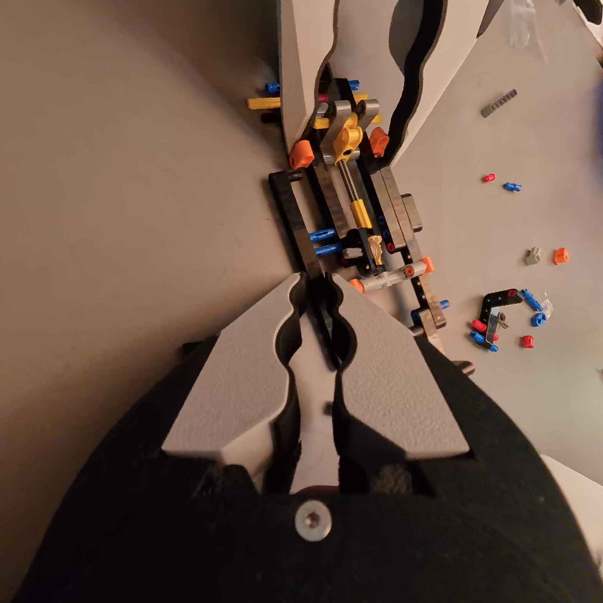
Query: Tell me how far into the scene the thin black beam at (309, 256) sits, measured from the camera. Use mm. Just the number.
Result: 153
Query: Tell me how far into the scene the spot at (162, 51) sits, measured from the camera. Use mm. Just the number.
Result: 148
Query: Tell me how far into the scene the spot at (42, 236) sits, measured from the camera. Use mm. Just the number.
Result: 116
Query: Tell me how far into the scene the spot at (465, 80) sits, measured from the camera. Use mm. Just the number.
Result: 255
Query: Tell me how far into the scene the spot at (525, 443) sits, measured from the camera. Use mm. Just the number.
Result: 62
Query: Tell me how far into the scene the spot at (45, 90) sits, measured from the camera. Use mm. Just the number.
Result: 125
